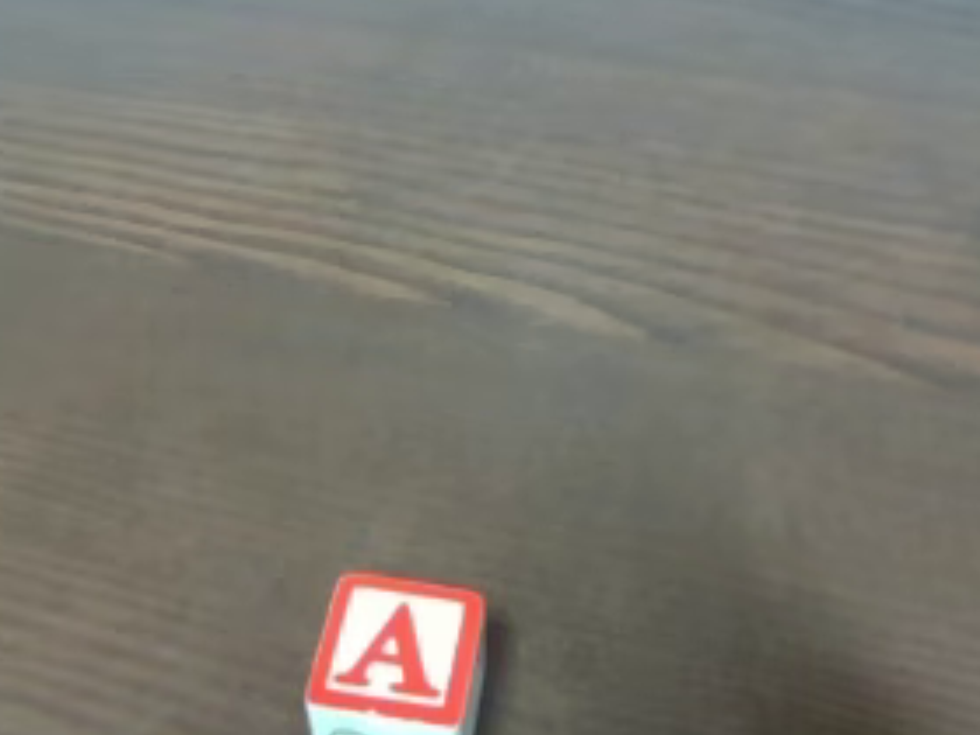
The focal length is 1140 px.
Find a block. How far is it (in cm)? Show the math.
Location: (393, 698)
Edge pixels: (312, 666), (477, 698)
Size in pixels = √((477 − 312)² + (698 − 666)²) = 168 px
True size ≈ 3.2 cm
Distance from the camera = focal length × true size / size in pixels = 1140 × 3.2 / 168 = 21.7 cm
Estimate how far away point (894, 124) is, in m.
0.39
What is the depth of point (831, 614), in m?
0.26
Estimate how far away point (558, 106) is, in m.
0.40
